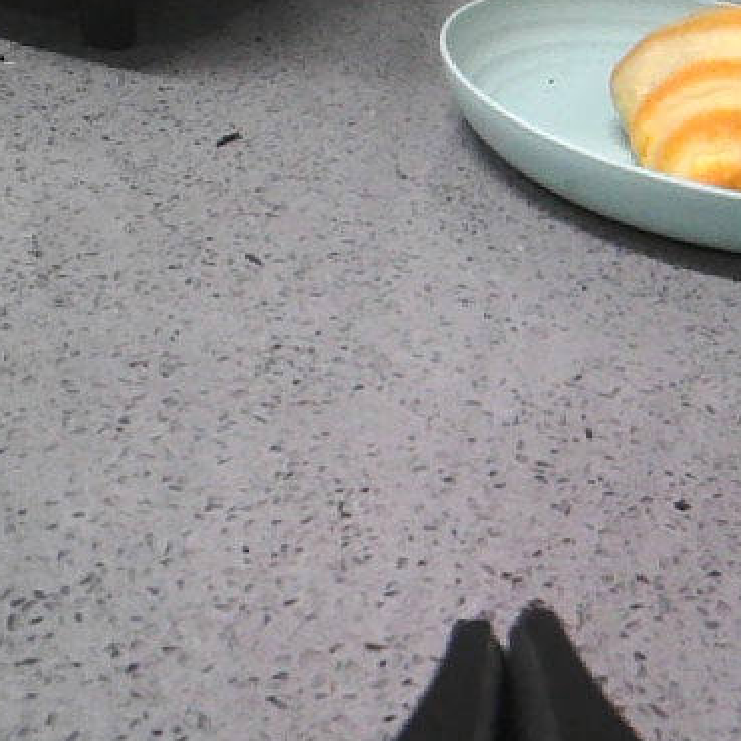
Relative to the camera, the plate at (527, 81) sits at a depth of 14.8 inches.
For the fingers to point right at the plate at (527, 81), the wrist-cam view says move up.
The arm's lateral step to align the jaws with the plate at (527, 81) is 0.3 inches to the right.
